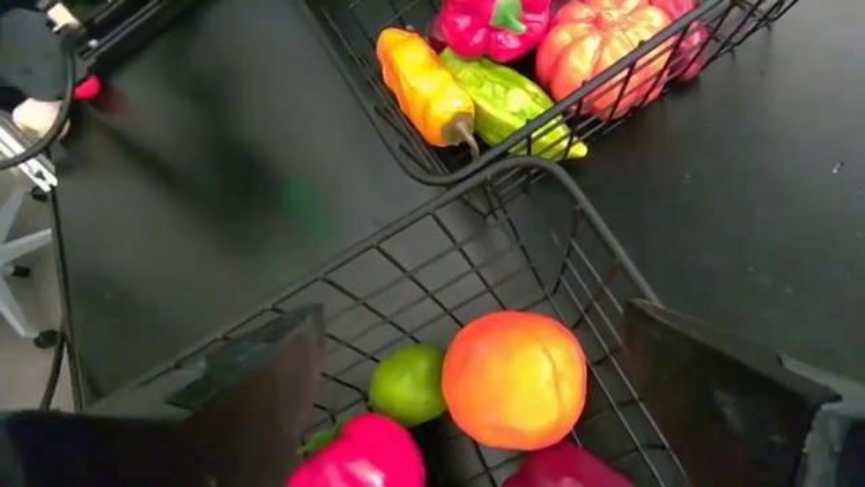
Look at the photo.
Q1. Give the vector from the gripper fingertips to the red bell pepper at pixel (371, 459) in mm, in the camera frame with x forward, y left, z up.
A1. (104, 44, -86)

